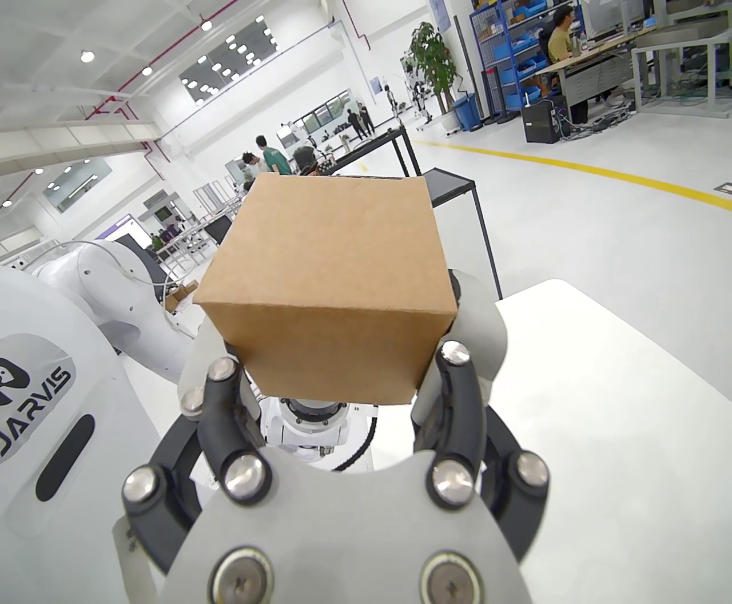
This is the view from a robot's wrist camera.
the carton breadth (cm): 8
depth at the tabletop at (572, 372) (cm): 52
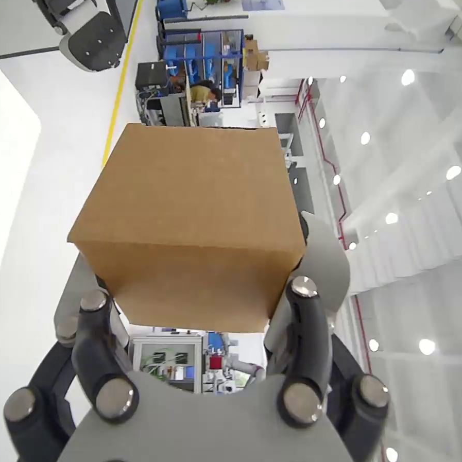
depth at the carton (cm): 8
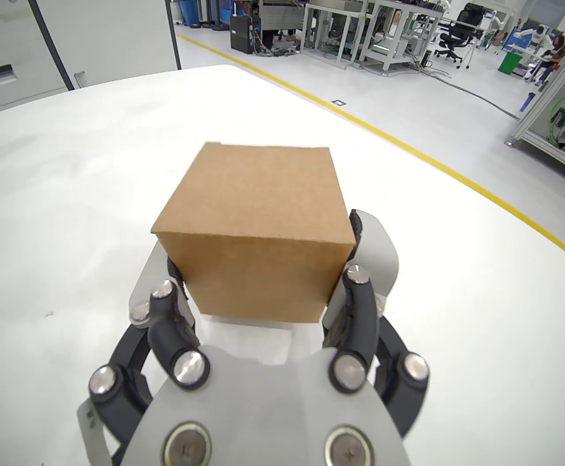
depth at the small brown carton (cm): 8
